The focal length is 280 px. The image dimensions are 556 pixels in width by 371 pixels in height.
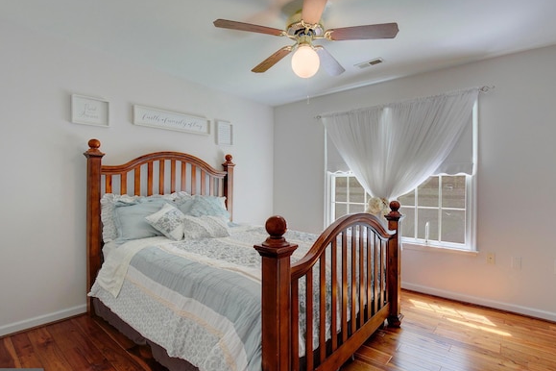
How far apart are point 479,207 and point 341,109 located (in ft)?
6.33

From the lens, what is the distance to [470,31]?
220 centimetres

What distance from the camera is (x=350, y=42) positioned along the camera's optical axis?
2408mm

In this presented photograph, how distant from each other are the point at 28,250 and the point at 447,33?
12.6ft

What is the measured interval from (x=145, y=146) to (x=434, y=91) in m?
3.16

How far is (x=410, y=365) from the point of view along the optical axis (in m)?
1.84

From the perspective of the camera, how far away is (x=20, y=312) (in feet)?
7.67

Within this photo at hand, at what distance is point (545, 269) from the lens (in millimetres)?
2444

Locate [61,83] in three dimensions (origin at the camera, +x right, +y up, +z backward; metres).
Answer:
(-1.90, 0.90, -2.52)

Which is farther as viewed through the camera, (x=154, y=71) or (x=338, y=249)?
(x=154, y=71)

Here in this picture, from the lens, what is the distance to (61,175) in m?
2.52

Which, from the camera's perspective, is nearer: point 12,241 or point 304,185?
point 12,241

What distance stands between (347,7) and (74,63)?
2.40 meters

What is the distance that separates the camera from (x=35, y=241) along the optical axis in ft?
7.86

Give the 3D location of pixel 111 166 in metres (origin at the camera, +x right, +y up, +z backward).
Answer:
(-1.58, 0.18, -2.72)

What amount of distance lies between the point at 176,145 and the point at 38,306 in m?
1.92

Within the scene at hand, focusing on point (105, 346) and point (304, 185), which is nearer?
point (105, 346)

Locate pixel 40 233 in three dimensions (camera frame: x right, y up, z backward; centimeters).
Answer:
(-200, -40, -242)

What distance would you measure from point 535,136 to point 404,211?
1.37m

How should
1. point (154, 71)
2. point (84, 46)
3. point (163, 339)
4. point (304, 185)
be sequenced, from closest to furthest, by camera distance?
point (163, 339) < point (84, 46) < point (154, 71) < point (304, 185)

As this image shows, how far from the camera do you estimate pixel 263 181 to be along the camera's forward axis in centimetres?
434

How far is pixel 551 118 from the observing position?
2408 mm

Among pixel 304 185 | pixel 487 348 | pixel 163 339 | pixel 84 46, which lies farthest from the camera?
pixel 304 185
